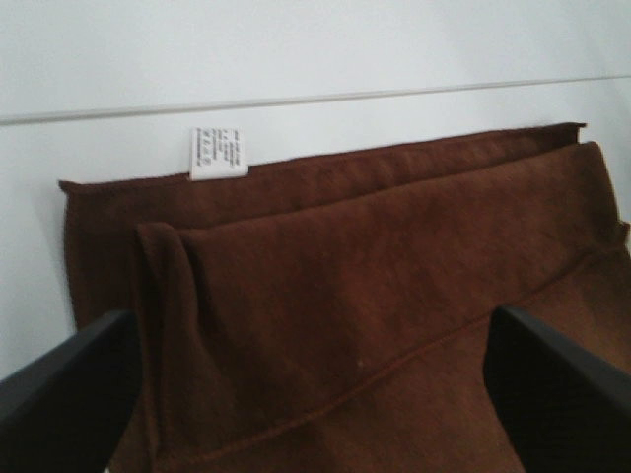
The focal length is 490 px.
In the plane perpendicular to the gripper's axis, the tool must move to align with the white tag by 0.045 m to the left and 0.015 m up.
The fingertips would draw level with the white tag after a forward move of 0.136 m.
